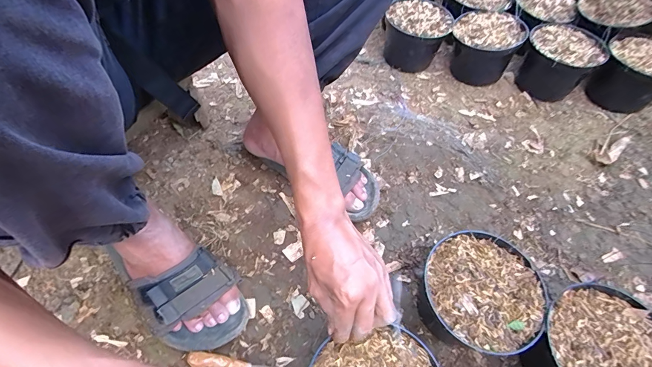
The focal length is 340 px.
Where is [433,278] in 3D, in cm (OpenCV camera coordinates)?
(13.7, 12.2, 43.2)

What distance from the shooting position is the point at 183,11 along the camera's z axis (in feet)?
1.332

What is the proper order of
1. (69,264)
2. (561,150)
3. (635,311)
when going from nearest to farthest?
(635,311) → (69,264) → (561,150)

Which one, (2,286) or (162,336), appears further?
(162,336)

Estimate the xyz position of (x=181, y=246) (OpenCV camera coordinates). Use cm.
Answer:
(-19.1, 8.3, 44.9)

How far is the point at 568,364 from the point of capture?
37.0cm

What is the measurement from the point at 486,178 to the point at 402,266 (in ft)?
0.784

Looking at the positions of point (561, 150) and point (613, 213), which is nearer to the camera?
point (613, 213)

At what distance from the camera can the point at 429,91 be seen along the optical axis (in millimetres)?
754

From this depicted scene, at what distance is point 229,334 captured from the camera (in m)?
0.455

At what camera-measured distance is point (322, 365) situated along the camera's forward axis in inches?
14.80

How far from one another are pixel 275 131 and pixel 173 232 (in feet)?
0.708

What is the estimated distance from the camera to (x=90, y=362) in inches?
10.88

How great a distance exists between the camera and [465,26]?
72.0 cm

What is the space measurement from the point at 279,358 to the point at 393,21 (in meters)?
0.665

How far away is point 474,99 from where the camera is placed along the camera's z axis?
73.9 cm

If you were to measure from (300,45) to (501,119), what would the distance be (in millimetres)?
552

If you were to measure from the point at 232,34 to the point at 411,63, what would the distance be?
0.554 metres

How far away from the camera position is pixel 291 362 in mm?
464

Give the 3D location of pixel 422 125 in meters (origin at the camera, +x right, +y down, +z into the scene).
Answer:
(0.196, -0.118, 0.688)

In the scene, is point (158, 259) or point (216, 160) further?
point (216, 160)

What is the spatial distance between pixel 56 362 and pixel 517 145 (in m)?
0.745

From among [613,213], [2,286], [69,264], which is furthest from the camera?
[613,213]
